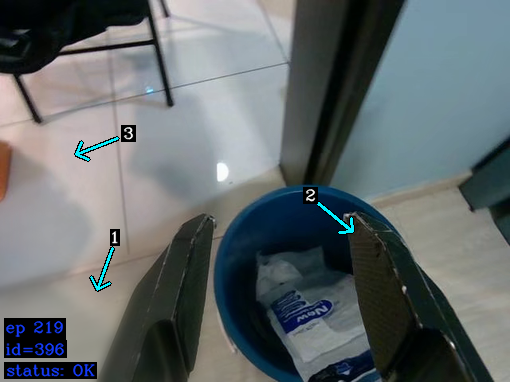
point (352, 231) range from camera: 10.7 centimeters
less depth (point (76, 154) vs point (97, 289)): point (97, 289)
